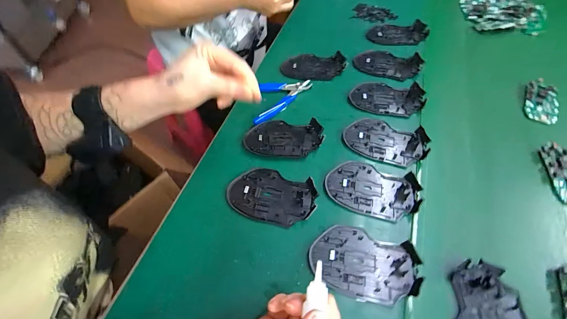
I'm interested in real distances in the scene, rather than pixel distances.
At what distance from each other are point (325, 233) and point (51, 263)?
0.258 m

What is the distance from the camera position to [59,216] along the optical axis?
216 millimetres

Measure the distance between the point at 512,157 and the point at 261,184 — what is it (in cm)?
36.8

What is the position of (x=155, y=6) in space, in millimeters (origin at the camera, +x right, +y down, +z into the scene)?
(-271, -323, 568)

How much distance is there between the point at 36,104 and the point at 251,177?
0.273 meters

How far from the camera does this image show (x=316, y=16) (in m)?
0.687

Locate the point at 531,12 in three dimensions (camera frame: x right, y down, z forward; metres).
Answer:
(0.512, -0.303, 0.572)

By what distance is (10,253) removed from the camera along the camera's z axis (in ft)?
0.570

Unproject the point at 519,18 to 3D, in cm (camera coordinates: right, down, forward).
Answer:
(48.7, -29.1, 57.1)

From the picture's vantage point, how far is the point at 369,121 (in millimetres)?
425

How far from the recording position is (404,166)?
37.7 cm

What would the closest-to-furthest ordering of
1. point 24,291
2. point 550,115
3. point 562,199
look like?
point 24,291
point 562,199
point 550,115

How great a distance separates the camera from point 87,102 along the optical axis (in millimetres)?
319

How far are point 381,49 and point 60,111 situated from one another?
53.5 cm

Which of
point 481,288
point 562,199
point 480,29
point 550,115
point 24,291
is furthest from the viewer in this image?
point 480,29

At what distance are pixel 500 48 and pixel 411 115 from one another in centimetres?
29.4

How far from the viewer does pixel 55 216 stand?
213 millimetres

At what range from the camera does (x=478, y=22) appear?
0.596 m

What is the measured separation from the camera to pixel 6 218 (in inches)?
7.08

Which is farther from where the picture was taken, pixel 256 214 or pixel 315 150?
pixel 315 150

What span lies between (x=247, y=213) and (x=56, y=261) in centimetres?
19.2

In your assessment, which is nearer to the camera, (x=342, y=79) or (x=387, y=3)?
(x=342, y=79)

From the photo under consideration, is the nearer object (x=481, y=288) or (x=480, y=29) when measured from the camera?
(x=481, y=288)
